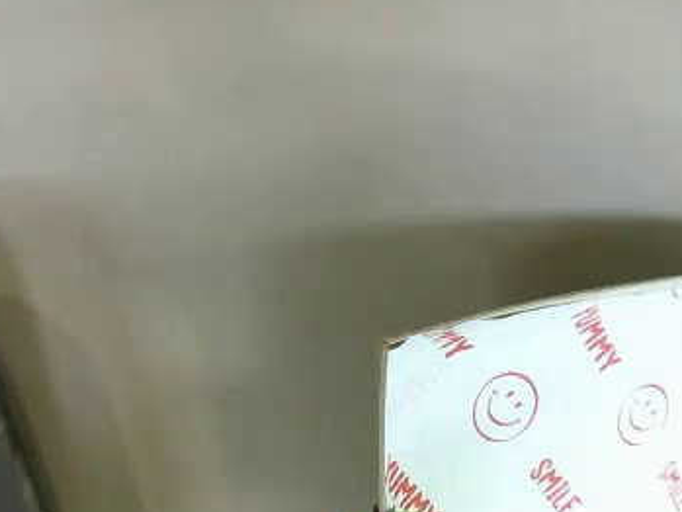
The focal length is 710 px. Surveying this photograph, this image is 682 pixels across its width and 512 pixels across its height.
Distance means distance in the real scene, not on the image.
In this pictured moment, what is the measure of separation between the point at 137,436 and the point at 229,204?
0.238ft

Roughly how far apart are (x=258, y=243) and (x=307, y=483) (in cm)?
7.2

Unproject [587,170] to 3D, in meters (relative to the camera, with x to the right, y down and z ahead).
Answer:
(0.065, -0.024, 0.181)

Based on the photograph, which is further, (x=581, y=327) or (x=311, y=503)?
(x=311, y=503)

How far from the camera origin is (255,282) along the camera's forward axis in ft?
0.609

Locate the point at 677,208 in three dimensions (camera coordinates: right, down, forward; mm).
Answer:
(93, -15, 183)

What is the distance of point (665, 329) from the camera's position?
16.9 centimetres

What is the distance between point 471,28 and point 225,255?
0.086 metres

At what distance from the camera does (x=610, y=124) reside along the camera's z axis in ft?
0.583

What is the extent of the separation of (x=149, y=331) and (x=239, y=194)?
0.147ft

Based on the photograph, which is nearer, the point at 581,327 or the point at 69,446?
the point at 581,327

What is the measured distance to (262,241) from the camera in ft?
0.601

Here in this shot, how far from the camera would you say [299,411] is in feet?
0.636

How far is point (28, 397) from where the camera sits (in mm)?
192

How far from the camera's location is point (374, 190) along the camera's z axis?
18.1cm

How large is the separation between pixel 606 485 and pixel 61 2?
7.77 inches

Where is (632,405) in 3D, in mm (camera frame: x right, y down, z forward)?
(78, 39, 175)

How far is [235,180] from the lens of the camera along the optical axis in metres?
0.180

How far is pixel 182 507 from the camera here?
0.200m

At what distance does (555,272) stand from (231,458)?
0.346ft

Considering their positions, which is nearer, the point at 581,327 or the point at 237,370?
the point at 581,327
